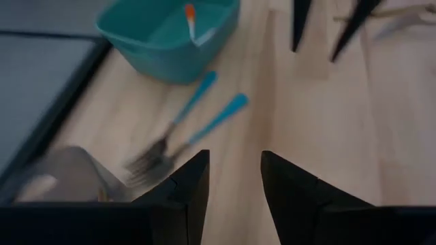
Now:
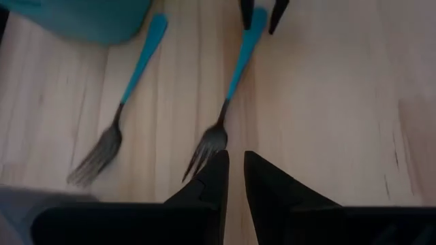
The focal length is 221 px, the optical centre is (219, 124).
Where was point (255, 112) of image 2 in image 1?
[269, 147]
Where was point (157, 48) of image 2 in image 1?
[206, 92]
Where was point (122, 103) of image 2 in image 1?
[174, 123]
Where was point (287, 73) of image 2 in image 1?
[297, 124]
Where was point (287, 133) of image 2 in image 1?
hidden
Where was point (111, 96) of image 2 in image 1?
[166, 118]
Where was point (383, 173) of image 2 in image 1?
hidden
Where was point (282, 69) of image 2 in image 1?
[294, 121]
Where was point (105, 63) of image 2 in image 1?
[167, 96]
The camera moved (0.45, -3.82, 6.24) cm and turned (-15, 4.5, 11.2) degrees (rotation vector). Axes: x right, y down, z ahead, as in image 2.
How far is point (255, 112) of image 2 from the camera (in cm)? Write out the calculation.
Same point in image 1: (269, 147)
Lens distortion: small
With the camera's turn undone = (269, 147) rotated by (15, -4.5, -11.2) degrees = (249, 81)
Parallax in y = 81 - 112 = -31 px
Pixels from centre = 81 - 124 = -43 px
Depth = (focal length * move down - pixels from centre * move ahead) / parallax = (221 * (-3.82) - (-43) * 6.24) / (-31) = (-844.22 - (-268.32)) / (-31) = -575.9 / (-31) = 18.6 cm
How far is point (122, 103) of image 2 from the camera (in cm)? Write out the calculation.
Same point in image 1: (174, 123)
Lens distortion: small
With the camera's turn undone = (174, 123) rotated by (15, -4.5, -11.2) degrees = (149, 75)
Parallax in y = 75 - 103 = -28 px
Pixels from centre = 75 - 124 = -49 px
Depth = (focal length * move down - pixels from centre * move ahead) / parallax = (221 * (-3.82) - (-49) * 6.24) / (-28) = (-844.22 - (-305.76)) / (-28) = -538.46 / (-28) = 19.2 cm
